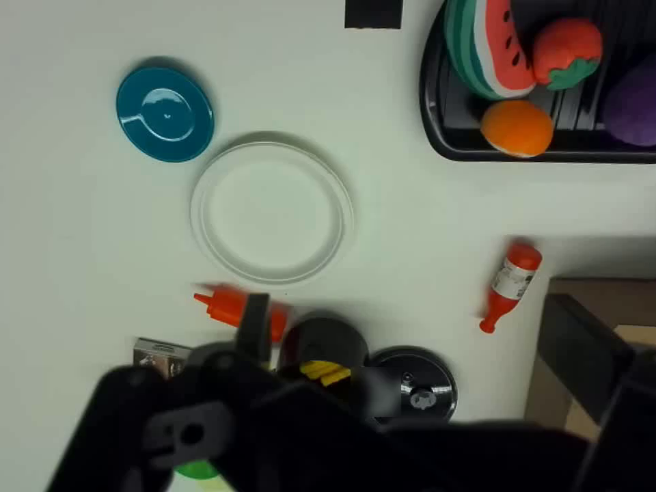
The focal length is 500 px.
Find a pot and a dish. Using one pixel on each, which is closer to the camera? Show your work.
Pot: pixel (324, 340), depth ≈ 57.0 cm
Dish: pixel (165, 113), depth ≈ 50.3 cm
Depths: 50.3 < 57.0
Closer: dish
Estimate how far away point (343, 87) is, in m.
0.481
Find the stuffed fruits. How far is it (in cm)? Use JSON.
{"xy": [568, 49], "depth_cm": 39.8}
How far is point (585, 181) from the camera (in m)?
0.501
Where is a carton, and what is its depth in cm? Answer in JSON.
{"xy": [653, 301], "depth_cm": 49.9}
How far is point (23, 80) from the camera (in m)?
0.507
